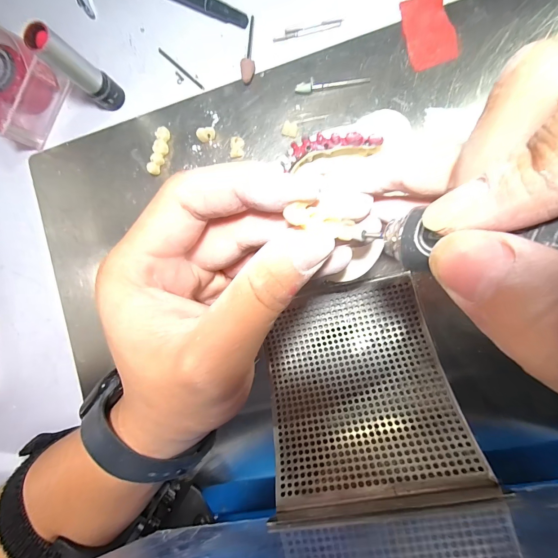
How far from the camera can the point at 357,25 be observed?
186 millimetres

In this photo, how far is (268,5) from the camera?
0.193 metres

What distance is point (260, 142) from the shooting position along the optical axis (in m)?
0.197

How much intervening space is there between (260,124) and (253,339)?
0.155m

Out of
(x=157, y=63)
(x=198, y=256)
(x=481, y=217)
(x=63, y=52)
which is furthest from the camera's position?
(x=157, y=63)

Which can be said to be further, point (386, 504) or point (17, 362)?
point (17, 362)

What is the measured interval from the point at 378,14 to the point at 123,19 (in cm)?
17.6

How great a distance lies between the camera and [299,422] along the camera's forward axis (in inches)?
6.68

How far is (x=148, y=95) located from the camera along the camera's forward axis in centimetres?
21.0

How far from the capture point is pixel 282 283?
106 mm

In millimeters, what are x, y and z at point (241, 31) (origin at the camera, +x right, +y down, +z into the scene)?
(-25, -167, 198)

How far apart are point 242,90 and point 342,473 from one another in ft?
0.774

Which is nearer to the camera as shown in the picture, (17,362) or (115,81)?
(115,81)

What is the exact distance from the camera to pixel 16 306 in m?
0.242

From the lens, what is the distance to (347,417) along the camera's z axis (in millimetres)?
164

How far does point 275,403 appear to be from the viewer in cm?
17.8

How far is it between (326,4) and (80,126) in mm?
191

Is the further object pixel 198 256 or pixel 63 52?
pixel 63 52

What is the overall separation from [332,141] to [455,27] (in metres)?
0.122

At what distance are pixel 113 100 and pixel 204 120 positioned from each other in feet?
0.218

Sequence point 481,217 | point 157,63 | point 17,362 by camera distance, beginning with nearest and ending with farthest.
point 481,217, point 157,63, point 17,362

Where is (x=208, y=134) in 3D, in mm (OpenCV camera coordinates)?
(-47, -97, 198)

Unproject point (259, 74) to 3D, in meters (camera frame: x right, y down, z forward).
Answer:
(-0.013, -0.137, 0.196)
